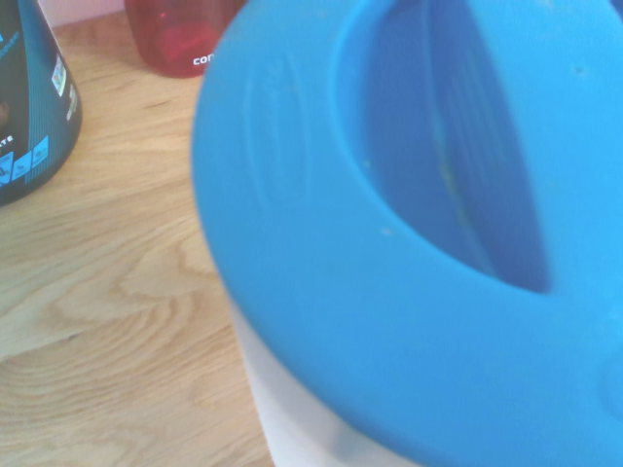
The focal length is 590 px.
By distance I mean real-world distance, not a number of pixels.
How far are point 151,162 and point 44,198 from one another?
67 millimetres

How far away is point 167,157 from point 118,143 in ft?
0.112

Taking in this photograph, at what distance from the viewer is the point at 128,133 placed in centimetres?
37.7

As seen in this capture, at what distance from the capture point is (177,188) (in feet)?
1.173

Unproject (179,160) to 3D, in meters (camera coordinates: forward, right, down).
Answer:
(0.367, -0.083, -0.042)

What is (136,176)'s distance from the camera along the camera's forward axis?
0.363 meters

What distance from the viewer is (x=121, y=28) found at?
16.43 inches

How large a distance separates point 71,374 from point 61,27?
0.245 meters

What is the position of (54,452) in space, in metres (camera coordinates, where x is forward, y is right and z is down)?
(0.295, -0.128, 0.111)

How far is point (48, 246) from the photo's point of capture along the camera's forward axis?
0.347 metres

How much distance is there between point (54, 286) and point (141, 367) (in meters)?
0.071

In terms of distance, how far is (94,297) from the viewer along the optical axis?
33.4 centimetres

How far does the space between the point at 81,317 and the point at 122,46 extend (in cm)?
19.3

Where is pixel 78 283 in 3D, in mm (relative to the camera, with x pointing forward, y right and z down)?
(337, -133, 32)

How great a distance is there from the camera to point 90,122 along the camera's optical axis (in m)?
0.383

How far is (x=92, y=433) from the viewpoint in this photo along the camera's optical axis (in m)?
0.300

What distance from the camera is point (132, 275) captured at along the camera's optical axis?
34.0 centimetres

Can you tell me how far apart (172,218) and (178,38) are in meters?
0.114
